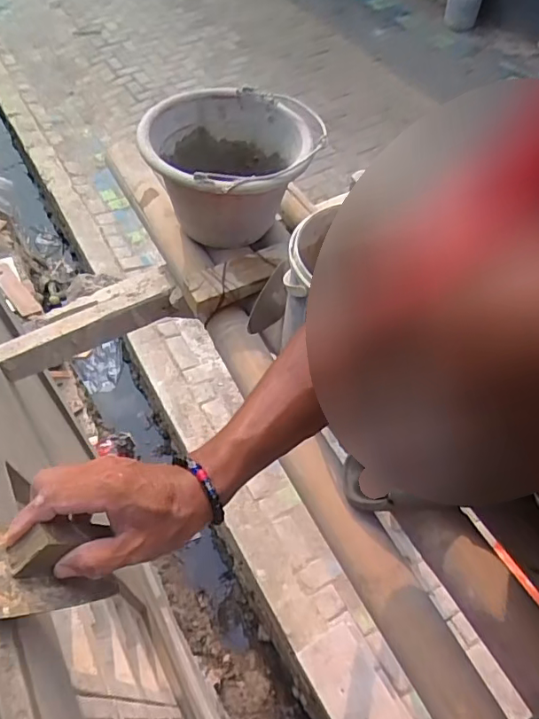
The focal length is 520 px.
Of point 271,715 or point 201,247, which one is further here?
point 271,715

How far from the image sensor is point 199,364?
2.36 meters

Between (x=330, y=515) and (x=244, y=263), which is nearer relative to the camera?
(x=330, y=515)

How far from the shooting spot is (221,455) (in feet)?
1.30

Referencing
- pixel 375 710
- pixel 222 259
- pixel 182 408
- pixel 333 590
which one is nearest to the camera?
pixel 222 259

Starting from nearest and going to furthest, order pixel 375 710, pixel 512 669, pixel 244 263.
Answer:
pixel 512 669
pixel 244 263
pixel 375 710

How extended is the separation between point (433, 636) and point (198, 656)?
1.71m

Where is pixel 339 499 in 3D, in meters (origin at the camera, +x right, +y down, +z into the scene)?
(0.079, 0.159, 0.600)

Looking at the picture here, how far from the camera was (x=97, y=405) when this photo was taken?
2544 millimetres

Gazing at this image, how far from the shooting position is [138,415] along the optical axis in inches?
100.73

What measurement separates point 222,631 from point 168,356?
1141 mm

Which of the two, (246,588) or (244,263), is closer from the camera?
(244,263)

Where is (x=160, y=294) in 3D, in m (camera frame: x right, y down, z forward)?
(-0.180, -0.107, 0.858)

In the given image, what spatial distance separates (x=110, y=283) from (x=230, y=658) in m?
1.68

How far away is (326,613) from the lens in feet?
5.91

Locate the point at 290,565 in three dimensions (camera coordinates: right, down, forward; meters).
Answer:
(0.073, 0.735, 1.881)

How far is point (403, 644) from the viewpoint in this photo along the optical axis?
540 mm

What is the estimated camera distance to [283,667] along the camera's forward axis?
2.01 m

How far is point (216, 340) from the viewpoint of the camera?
740 millimetres

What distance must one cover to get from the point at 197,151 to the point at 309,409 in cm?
56.5

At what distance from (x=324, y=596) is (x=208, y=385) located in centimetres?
96.1

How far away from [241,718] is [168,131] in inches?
77.40

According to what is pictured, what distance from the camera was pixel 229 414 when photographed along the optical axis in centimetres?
232.0
